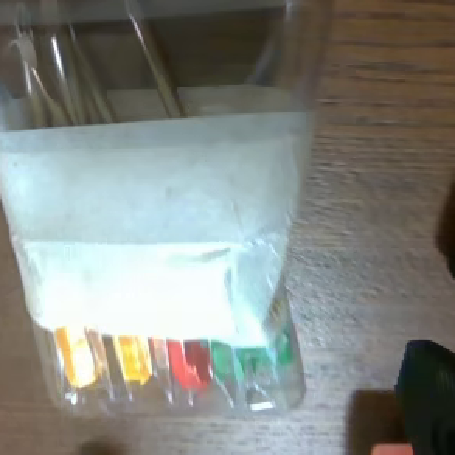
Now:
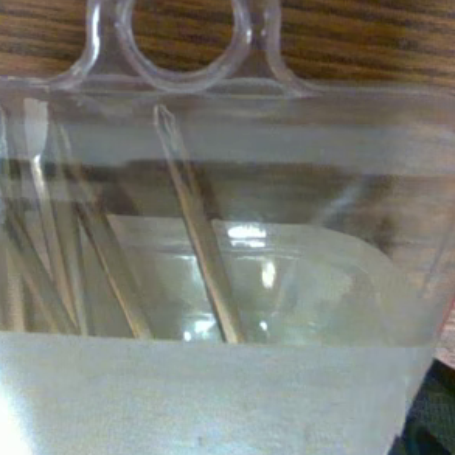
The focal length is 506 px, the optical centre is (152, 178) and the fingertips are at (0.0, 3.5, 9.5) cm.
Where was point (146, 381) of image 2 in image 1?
[129, 151]
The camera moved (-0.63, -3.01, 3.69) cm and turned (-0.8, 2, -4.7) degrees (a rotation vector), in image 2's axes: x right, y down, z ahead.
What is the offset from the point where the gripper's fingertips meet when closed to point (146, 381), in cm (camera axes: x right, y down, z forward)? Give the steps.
Same point in image 1: (129, 151)
Lens distortion: small
Corrected for the turn = (129, 151) rotated by (0.8, -2, 4.7) degrees = (114, 141)
Shift in y = 141 - 381 = -240 px
Pixels from centre = 141 - 178 = -37 px
Depth = (focal length * move down - pixels from centre * move ahead) / shift = (506 * (-3.01) - (-37) * 3.69) / (-240) = (-1523.06 - (-136.53)) / (-240) = -1386.53 / (-240) = 5.8 cm
Right of the camera = (x - centre x) * depth / focal length = (146 - 152) * 5.8 / 506 = -0.1 cm
Down from the camera = (y - centre y) * depth / focal length = (381 - 178) * 5.8 / 506 = 2.3 cm
From the fingertips = (right, down, depth) - fingertips = (-0.1, 2.3, 5.8) - (0.0, 3.5, 9.5) = (-0.1, -1.2, -3.7) cm
Is that point where the fingertips would close? no
